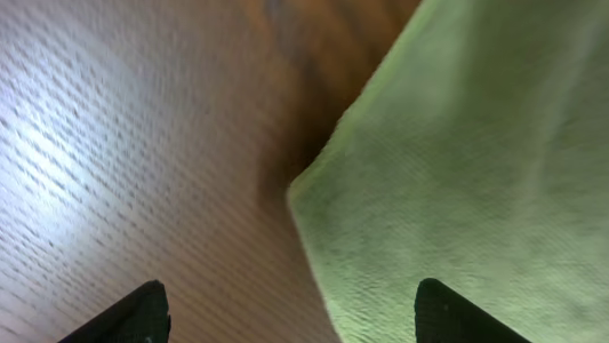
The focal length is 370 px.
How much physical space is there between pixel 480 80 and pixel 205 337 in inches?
5.86

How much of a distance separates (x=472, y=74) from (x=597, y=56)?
45 mm

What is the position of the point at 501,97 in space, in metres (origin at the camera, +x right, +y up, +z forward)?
(0.070, 0.026, 0.135)

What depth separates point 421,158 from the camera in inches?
5.51

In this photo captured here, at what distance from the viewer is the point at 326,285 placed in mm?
155

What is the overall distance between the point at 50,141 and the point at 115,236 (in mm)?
41

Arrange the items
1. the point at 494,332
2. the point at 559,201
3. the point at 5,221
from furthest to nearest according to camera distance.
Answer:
the point at 559,201 > the point at 5,221 > the point at 494,332

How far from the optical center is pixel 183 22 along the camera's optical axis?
0.113 m

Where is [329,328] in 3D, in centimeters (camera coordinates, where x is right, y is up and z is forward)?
(1.1, -6.9, 16.3)

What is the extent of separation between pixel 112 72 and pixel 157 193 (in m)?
0.044

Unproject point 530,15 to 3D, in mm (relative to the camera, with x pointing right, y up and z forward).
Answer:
(75, 52, 126)

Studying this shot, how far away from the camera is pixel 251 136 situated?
12.9cm

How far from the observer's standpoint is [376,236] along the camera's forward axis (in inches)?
5.88

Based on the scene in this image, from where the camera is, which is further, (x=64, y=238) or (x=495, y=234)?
(x=495, y=234)

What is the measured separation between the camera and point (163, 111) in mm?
122

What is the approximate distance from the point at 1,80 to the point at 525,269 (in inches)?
8.31

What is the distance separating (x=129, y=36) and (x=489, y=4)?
4.56 inches

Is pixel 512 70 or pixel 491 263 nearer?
pixel 512 70

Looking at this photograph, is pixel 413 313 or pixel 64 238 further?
pixel 413 313

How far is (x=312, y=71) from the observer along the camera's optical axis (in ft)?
0.406

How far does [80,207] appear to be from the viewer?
0.426ft

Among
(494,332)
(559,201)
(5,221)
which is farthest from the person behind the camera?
(559,201)

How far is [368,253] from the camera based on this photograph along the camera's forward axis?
152mm
